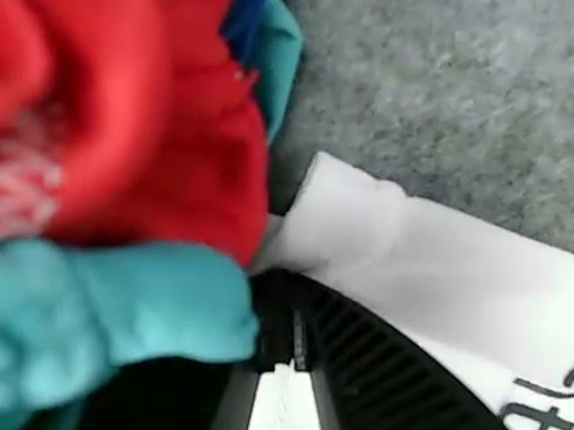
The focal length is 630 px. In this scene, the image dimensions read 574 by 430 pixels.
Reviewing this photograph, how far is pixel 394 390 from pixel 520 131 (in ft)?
0.212

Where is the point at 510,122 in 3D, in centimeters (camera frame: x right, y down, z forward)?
(4.7, -1.9, 12.9)

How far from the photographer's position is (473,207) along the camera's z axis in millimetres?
135

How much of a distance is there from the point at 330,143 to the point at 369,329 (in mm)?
41

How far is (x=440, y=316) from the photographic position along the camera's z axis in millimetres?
136

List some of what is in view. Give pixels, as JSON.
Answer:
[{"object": "red shirt", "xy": [67, 67]}, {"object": "teal shirt", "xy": [53, 330]}]

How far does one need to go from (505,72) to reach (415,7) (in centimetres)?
2.3

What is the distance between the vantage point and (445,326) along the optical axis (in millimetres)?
137

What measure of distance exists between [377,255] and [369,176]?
1.7 centimetres

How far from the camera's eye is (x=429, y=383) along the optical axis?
9.6 cm

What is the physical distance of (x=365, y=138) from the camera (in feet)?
0.429

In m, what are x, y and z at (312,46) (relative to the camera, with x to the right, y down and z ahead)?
(0.005, -0.033, 0.124)

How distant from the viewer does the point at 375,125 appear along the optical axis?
13.0 cm

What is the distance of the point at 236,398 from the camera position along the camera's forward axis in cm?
10.5

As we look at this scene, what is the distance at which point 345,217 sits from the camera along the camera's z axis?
5.18 inches
